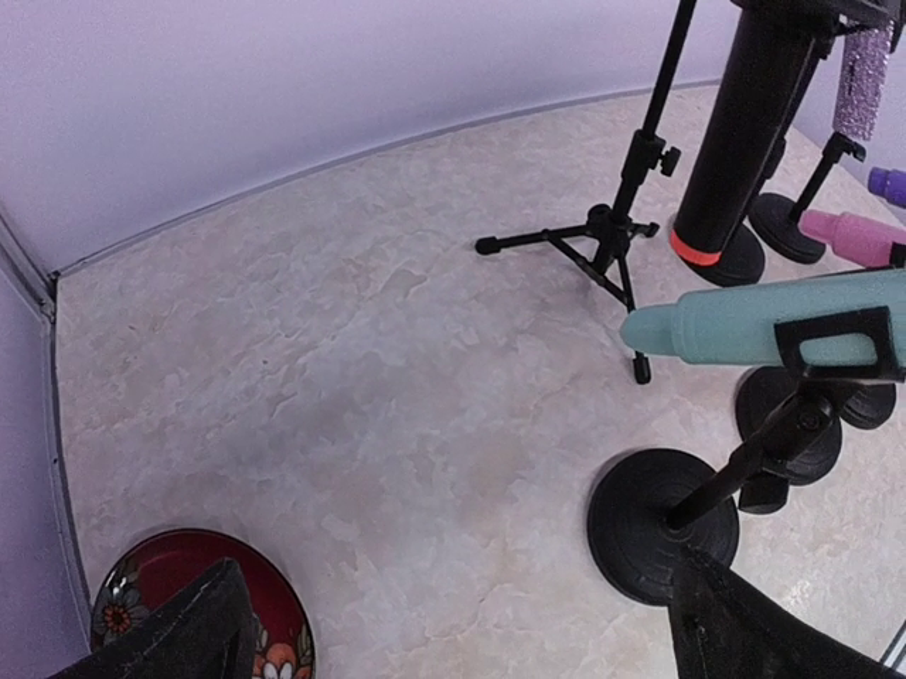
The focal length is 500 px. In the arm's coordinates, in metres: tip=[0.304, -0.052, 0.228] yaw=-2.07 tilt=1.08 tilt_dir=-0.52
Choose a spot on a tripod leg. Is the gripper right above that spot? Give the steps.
Tripod leg: at (486, 246)
Going straight down, the gripper lands at: (447, 632)
Offset right in the picture ≈ 0.038 m
Offset up in the picture ≈ 0.313 m
Picture right, in the arm's axes = (cos(yaw), sin(yaw)) = (cos(-2.07), sin(-2.07)) = (-0.479, -0.878)
Picture up, in the arm's axes = (-sin(yaw), cos(yaw)) = (0.878, -0.479)
Move = offset right · picture right + offset up · picture up = 0.038 · (-0.479, -0.878) + 0.313 · (0.878, -0.479) = (0.257, -0.183) m
Target = tip + move = (0.304, -0.052) + (0.257, -0.183) = (0.561, -0.235) m
Length of the move = √(0.257² + (-0.183)²) = 0.315 m
Lined up (within 0.02 m)? 0.315 ≥ 0.02, so no
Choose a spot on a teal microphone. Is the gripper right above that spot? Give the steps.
Teal microphone: at (715, 326)
Going straight down, the gripper lands at: (447, 632)
Offset right in the picture ≈ 0.101 m
Offset up in the picture ≈ 0.092 m
Picture right, in the arm's axes = (cos(yaw), sin(yaw)) = (cos(-2.07), sin(-2.07)) = (-0.479, -0.878)
Picture up, in the arm's axes = (-sin(yaw), cos(yaw)) = (0.878, -0.479)
Move = offset right · picture right + offset up · picture up = 0.101 · (-0.479, -0.878) + 0.092 · (0.878, -0.479) = (0.032, -0.133) m
Target = tip + move = (0.304, -0.052) + (0.032, -0.133) = (0.336, -0.185) m
Length of the move = √(0.032² + (-0.133)²) = 0.137 m
Lined up (within 0.02 m)? 0.137 ≥ 0.02, so no
